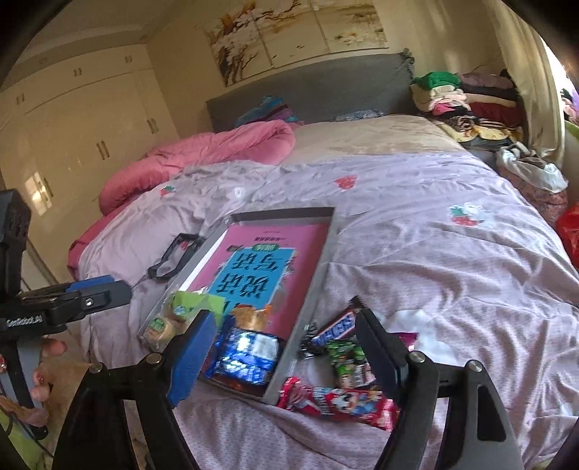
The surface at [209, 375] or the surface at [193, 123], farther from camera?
The surface at [193, 123] is deeper.
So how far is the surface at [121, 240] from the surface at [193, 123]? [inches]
I get 103.4 inches.
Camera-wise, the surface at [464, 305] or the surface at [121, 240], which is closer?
That's the surface at [464, 305].
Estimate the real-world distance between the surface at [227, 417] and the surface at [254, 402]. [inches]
It's about 1.4 inches.
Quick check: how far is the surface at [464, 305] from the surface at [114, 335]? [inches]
It comes to 21.5 inches.
